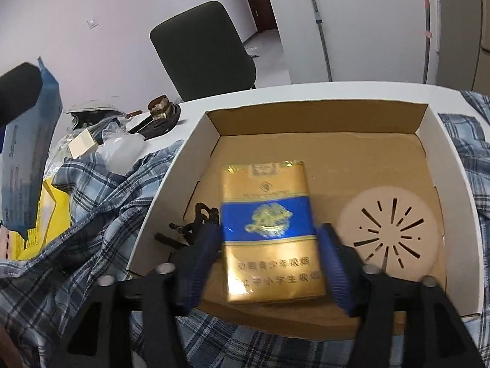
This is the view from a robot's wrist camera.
The gold-and-blue pack at [271, 252] has a depth from the camera of 4.2 inches.
In camera coordinates, the cardboard box at [352, 146] has a depth of 7.7 inches.
The gold-and-blue pack at [271, 252] is approximately 2.0 inches in width.
Measured in 3D, the distance from the cardboard box at [352, 146] to the gold-and-blue pack at [271, 252] is 5.4 inches.
